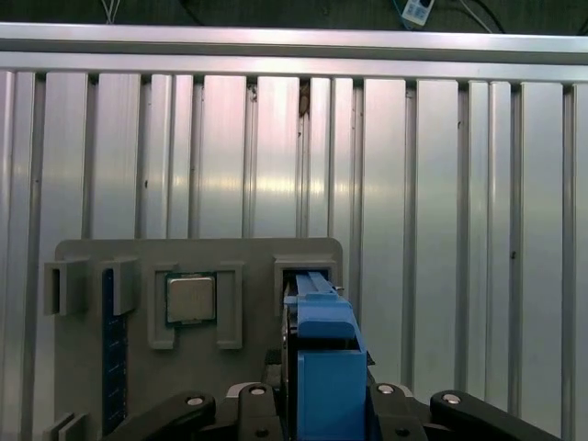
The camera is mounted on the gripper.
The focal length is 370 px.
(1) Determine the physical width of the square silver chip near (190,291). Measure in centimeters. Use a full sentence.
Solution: A gripper closing on the square silver chip near (190,291) needs an opening of about 3.2 cm.
